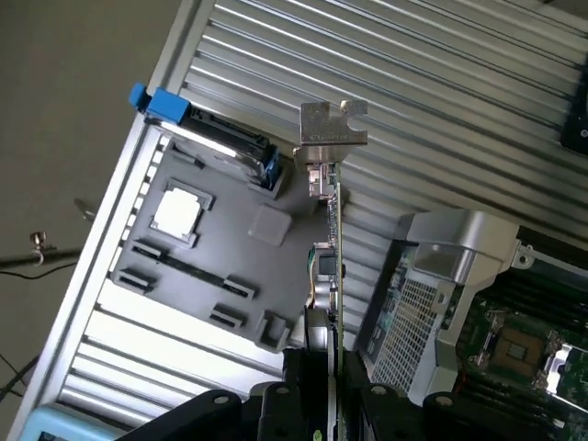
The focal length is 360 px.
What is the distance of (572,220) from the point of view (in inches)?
17.54

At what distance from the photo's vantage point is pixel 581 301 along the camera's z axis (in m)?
0.417

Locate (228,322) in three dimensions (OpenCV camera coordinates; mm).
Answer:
(-72, 108, 399)

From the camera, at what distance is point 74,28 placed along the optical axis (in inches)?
49.79

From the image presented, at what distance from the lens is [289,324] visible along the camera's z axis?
42.2cm

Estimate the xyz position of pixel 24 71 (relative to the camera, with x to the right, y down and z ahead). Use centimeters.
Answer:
(-94.7, -54.1, 125.9)

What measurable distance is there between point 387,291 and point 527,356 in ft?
0.595

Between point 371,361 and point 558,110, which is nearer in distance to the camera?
point 371,361

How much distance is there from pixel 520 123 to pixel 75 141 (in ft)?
4.354

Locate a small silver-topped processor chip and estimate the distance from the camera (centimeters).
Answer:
[175,211], 40.4 centimeters

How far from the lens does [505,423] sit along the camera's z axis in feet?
0.277

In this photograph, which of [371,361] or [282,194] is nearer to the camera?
[371,361]

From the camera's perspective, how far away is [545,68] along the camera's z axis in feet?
1.465

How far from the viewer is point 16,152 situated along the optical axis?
125.2 centimetres

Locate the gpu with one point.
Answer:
(333,239)

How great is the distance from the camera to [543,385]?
1.349 ft

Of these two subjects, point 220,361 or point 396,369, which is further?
point 220,361

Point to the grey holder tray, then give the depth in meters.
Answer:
(211, 277), 0.405 meters

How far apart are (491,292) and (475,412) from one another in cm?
37.8

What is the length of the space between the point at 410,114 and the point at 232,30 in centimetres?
23.8
